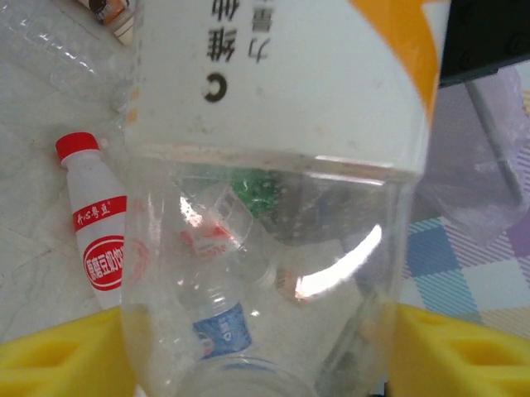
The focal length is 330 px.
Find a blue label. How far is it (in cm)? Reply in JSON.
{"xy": [224, 334], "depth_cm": 7.4}
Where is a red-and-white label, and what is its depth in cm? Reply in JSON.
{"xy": [103, 254], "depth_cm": 22.6}
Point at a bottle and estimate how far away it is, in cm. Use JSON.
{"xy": [43, 40], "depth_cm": 28.5}
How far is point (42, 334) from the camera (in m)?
0.07
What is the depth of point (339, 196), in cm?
7.2
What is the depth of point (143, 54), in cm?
6.6
